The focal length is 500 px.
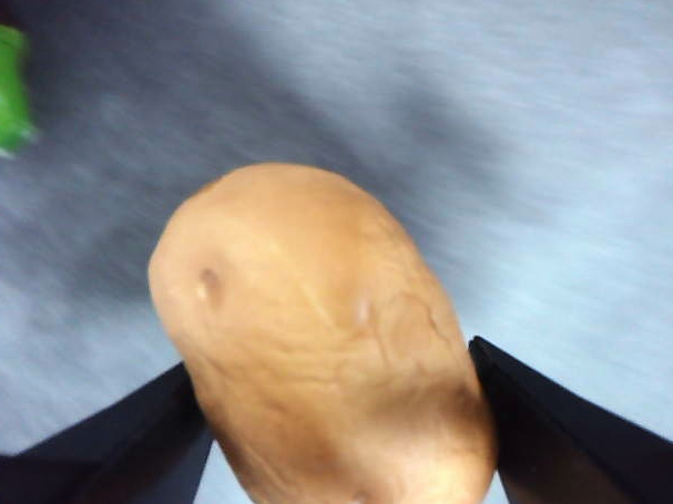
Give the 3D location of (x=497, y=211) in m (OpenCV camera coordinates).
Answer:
(0.052, -0.013, 0.160)

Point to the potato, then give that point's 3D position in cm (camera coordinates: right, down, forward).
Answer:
(325,347), at (-0.2, 1.5, 7.8)

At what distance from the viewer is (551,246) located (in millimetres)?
164

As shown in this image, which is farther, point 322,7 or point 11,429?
point 11,429

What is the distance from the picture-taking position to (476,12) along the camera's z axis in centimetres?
14.6

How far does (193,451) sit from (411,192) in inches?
3.76

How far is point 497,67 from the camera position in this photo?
0.15 meters

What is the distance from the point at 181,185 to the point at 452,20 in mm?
94

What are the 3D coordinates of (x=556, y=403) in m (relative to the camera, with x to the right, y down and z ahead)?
(0.041, 0.028, 0.093)

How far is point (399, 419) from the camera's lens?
3.30 inches

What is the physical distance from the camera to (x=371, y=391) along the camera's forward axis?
0.08 meters

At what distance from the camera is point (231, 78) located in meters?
0.15

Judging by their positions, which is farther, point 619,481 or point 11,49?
point 11,49

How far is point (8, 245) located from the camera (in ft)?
0.52

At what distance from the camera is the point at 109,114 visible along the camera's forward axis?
0.488 feet

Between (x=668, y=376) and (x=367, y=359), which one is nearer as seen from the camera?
(x=367, y=359)

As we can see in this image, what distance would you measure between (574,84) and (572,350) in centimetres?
8.8

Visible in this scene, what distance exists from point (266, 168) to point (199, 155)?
0.07 metres
